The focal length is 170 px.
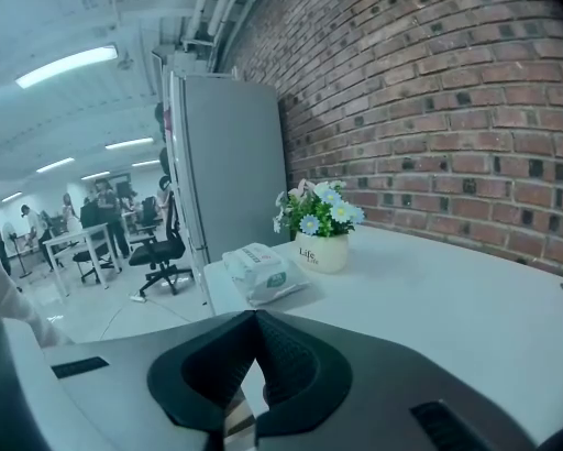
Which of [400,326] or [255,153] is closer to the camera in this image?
[400,326]

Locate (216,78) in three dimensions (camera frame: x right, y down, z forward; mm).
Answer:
(-288, -700, 595)

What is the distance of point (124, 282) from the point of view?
1.522m

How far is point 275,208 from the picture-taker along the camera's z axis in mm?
893

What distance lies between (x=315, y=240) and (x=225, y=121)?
2.272 feet

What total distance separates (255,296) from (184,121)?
0.751m

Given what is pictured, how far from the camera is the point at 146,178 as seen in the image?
9.956 ft

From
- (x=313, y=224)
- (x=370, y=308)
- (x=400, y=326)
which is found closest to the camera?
(x=400, y=326)

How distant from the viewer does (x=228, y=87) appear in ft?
2.081

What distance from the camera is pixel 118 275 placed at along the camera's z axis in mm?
1653

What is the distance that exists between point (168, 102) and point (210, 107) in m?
0.603

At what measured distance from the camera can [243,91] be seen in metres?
0.678

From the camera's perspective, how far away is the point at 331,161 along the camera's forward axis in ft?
2.306

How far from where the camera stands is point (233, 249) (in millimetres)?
804

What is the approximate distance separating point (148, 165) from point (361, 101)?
427.1 cm

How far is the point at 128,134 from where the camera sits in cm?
248.9

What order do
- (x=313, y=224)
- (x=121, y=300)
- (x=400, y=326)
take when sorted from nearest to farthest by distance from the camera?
1. (x=400, y=326)
2. (x=313, y=224)
3. (x=121, y=300)

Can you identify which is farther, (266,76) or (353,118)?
(266,76)

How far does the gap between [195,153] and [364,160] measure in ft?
2.255

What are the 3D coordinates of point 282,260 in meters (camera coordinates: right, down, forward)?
(0.001, 0.063, 0.300)

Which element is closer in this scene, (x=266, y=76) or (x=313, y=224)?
(x=313, y=224)

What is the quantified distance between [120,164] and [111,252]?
2399 millimetres

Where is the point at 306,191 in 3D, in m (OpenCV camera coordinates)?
(0.056, -0.075, 0.370)
